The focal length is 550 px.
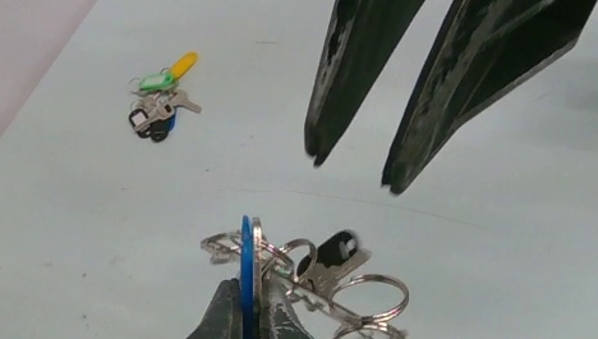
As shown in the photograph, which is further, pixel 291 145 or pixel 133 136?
pixel 133 136

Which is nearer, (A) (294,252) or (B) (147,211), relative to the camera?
(A) (294,252)

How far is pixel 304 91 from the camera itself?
61.1cm

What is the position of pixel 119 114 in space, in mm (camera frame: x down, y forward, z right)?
(-67, 667, -220)

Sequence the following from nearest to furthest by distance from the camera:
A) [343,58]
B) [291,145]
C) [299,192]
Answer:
[343,58], [299,192], [291,145]

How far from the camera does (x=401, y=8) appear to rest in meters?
0.159

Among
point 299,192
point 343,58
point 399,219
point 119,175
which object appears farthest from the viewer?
point 119,175

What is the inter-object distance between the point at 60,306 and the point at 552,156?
1.586 ft

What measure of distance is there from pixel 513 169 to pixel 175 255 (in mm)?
320

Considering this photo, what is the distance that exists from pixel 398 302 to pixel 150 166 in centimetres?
31.3

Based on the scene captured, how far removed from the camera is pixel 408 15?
168 mm

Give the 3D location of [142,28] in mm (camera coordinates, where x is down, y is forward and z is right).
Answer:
(-190, 755, -214)

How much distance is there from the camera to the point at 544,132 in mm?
509

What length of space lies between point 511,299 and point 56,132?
1.814 ft

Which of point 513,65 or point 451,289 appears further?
point 451,289

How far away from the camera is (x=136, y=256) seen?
0.541m

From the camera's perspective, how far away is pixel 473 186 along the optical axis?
495 millimetres

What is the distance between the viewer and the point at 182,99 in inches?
25.60

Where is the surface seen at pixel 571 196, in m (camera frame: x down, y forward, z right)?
(0.023, 0.468, 0.224)

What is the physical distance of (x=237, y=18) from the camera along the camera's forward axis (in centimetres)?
71.3

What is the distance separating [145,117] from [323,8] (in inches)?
9.80

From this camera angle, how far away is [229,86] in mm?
645

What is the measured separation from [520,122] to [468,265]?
15.1cm
